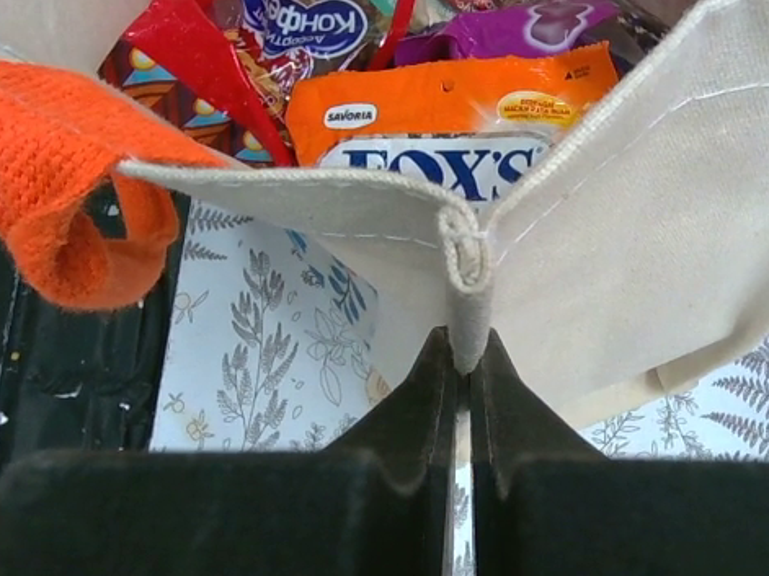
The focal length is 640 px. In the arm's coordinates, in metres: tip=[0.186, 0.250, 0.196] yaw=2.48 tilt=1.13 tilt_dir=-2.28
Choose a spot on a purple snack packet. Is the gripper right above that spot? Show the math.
Purple snack packet: pixel (593, 13)
Spot straight below the gripper: (466, 343)
Error right in the image ≈ 0.053 m
Error up in the image ≈ 0.135 m
Image right, in the arm's axes = (cos(yaw), sin(yaw)) = (cos(2.48), sin(2.48)) = (-0.789, 0.614)
Image up, in the arm's axes = (-sin(yaw), cos(yaw)) = (-0.614, -0.789)
Move = error right * image right + error up * image up = 0.053 * (-0.789, 0.614) + 0.135 * (-0.614, -0.789) = (-0.125, -0.074) m
Target = tip + move = (0.186, 0.250) + (-0.125, -0.074) = (0.061, 0.176) m
Distance to move = sqrt((-0.125)^2 + (-0.074)^2) = 0.145 m
Lined up (within 0.02 m)? 0.145 >= 0.02, so no
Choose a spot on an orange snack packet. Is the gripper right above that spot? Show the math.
Orange snack packet: pixel (466, 95)
Spot straight below the gripper: (466, 343)
Error right in the image ≈ 0.005 m
Error up in the image ≈ 0.099 m
Image right, in the arm's axes = (cos(yaw), sin(yaw)) = (cos(2.48), sin(2.48)) = (-0.789, 0.614)
Image up, in the arm's axes = (-sin(yaw), cos(yaw)) = (-0.614, -0.789)
Move = error right * image right + error up * image up = 0.005 * (-0.789, 0.614) + 0.099 * (-0.614, -0.789) = (-0.065, -0.075) m
Target = tip + move = (0.186, 0.250) + (-0.065, -0.075) = (0.121, 0.175) m
Distance to move = sqrt((-0.065)^2 + (-0.075)^2) = 0.099 m
Lined up (within 0.02 m)? 0.099 >= 0.02, so no
